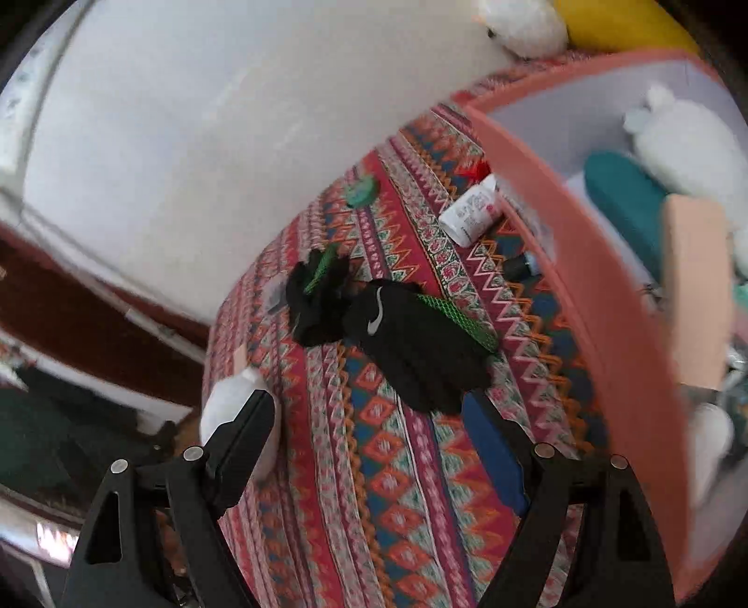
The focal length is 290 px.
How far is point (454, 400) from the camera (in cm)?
24.1
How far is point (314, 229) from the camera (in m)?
0.533
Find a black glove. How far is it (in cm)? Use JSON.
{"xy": [429, 359], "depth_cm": 26.0}
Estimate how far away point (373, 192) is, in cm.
44.2
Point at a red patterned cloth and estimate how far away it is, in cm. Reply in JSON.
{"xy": [377, 507], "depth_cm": 25.2}
